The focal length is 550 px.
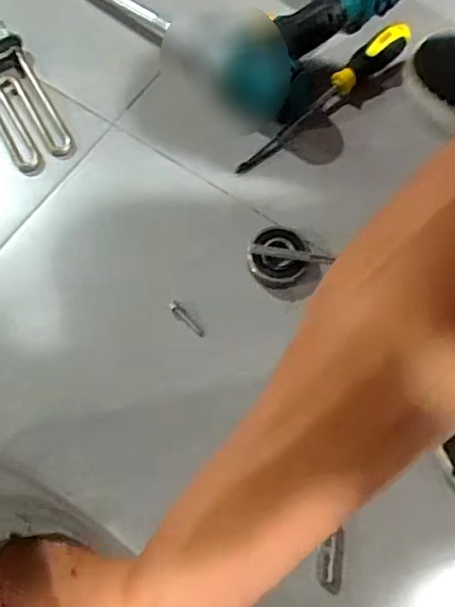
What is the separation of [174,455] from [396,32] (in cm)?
48.4

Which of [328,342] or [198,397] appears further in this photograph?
[198,397]

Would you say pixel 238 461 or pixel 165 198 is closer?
pixel 238 461

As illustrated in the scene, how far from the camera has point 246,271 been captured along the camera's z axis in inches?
21.24

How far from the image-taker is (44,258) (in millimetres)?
535

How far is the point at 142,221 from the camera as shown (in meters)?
0.555

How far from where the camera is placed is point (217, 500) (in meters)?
0.216

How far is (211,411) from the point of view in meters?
0.504

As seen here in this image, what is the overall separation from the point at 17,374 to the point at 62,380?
4.5cm

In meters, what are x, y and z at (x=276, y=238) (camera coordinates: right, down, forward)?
(0.046, -0.061, 0.529)

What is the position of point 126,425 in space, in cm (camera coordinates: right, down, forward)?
(-9.1, 11.1, 49.4)

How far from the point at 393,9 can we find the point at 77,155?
37.7 centimetres

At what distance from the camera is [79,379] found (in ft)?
1.646

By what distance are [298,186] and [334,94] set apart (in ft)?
0.365

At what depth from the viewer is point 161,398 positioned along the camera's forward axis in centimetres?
50.8

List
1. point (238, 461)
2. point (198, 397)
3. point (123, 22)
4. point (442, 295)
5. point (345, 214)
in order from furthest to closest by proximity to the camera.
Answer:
point (123, 22), point (345, 214), point (198, 397), point (238, 461), point (442, 295)

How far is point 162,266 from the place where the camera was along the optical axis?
0.540 meters

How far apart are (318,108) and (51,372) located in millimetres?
389

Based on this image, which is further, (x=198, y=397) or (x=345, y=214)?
(x=345, y=214)

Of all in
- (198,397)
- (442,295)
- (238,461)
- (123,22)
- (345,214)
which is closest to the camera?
(442,295)

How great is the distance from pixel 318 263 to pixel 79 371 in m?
0.244

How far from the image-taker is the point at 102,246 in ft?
1.789

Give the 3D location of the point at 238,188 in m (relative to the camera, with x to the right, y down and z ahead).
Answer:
(0.010, -0.117, 0.570)
